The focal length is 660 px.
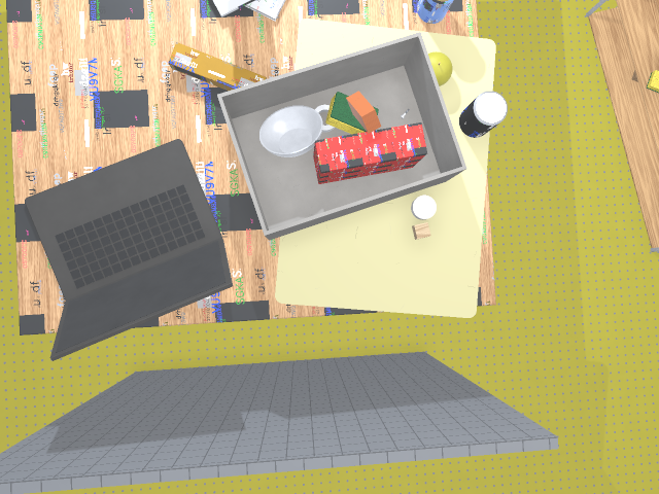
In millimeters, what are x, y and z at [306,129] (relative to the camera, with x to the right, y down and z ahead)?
(-46, -236, 1318)

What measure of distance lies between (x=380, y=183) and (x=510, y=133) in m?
1.116

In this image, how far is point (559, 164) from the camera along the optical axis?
7.489 ft

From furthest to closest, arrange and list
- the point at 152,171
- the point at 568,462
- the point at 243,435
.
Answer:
1. the point at 568,462
2. the point at 152,171
3. the point at 243,435

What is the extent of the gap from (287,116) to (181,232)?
1.019 feet

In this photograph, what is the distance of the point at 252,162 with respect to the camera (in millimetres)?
1323

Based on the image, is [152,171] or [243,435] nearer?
[243,435]

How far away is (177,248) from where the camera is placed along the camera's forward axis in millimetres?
1302

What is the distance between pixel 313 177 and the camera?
132.7 centimetres

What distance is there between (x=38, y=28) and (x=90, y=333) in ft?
2.056

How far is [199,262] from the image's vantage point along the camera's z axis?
123.9 cm

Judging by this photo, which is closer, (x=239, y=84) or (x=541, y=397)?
(x=239, y=84)

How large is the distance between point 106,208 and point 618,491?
76.84 inches

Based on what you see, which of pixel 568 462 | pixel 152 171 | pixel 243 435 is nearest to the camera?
pixel 243 435

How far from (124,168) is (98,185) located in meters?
0.060

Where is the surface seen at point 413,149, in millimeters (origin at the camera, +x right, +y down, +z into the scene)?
(150, -174, 1174)

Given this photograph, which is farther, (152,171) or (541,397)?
(541,397)

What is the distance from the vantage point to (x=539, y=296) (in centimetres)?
226.1

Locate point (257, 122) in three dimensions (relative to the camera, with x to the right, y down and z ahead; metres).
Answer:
(-0.143, -0.249, 1.327)

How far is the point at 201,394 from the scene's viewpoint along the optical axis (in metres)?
1.680

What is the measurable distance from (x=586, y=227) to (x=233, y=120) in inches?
57.57

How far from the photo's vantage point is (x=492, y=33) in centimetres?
229.0

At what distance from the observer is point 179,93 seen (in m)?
1.326
